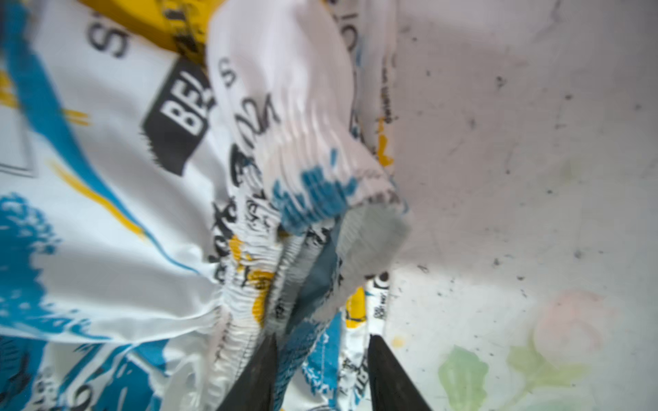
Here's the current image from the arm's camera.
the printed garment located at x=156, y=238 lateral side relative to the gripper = left
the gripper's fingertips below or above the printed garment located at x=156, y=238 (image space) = below
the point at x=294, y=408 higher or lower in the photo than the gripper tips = lower
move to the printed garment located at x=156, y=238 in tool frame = left: 6.4 cm / up: 4.0 cm / forward: 1.6 cm
